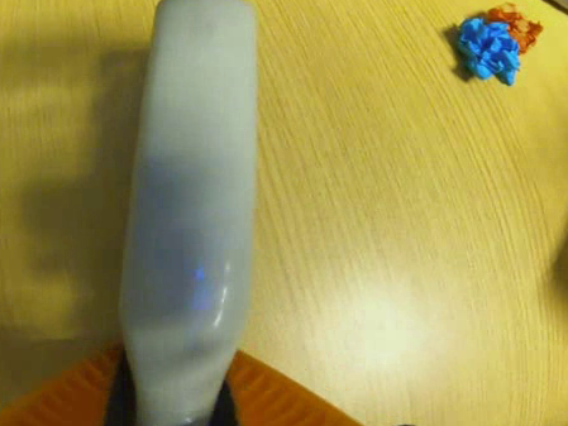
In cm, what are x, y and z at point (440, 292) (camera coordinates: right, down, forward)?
(8.3, 4.7, 19.5)

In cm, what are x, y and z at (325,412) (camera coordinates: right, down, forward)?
(1.6, 6.4, 10.3)

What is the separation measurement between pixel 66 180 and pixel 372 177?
14.2 cm

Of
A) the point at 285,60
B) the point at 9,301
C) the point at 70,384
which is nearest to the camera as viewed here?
the point at 70,384

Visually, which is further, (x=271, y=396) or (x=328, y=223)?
(x=328, y=223)

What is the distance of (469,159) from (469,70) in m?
0.069

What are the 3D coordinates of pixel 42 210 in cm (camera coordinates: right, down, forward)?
(-10.2, 0.1, 15.0)

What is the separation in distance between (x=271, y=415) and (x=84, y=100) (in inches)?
6.48

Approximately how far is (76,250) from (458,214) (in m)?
0.187

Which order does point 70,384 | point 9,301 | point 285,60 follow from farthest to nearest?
point 285,60, point 9,301, point 70,384

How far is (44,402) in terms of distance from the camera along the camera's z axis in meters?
0.088

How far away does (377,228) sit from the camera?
0.624ft

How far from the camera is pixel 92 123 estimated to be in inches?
6.36

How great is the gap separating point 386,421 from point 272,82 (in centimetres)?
20.2

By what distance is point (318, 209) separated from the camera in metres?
0.184

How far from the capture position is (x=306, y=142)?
0.615ft

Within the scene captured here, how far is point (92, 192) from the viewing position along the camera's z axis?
0.516 ft

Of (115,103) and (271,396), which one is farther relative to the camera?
(115,103)

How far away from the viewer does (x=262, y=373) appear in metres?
0.122

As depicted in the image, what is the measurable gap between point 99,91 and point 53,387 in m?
0.145

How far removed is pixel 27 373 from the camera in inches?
5.37

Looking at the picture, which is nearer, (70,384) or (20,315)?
(70,384)

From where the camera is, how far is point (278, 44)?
193 millimetres
